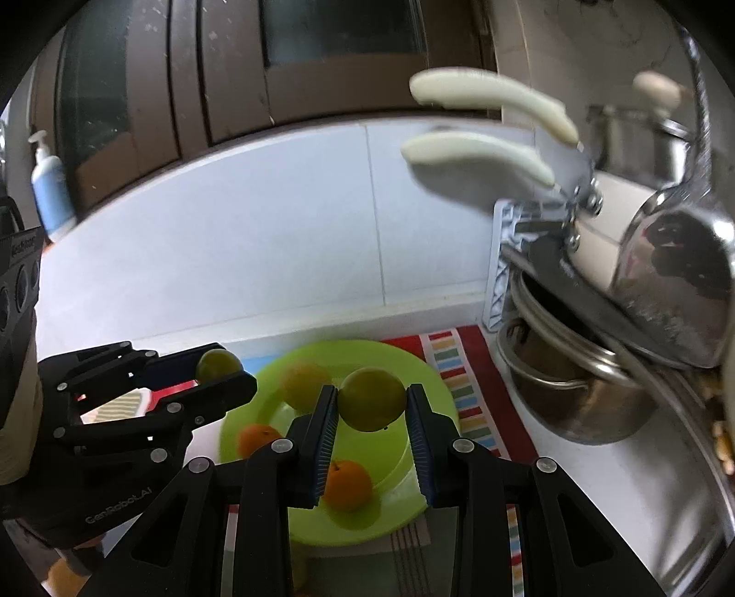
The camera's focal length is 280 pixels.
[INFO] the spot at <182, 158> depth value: 25 cm
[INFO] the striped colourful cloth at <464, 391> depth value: 27 cm
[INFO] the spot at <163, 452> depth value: 7 cm
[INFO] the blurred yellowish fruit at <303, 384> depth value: 24 cm
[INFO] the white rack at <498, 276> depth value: 28 cm
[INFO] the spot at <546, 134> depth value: 22 cm
